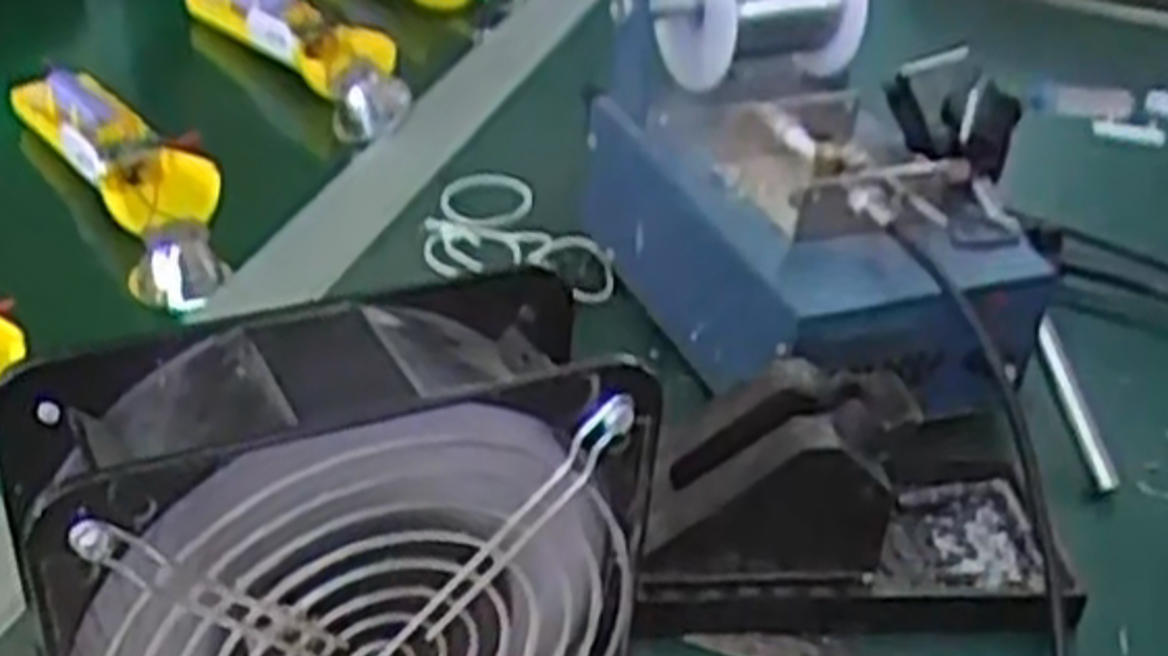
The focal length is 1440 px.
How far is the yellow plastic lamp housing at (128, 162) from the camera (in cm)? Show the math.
Endpoints: (12, 87), (210, 223)
True size ≈ 11.8 cm
Apparent size = √((210 - 12)² + (223 - 87)²) = 240 px
Distance = focal length × true size / apparent size = 1440 × 11.8 / 240 = 70.8 cm
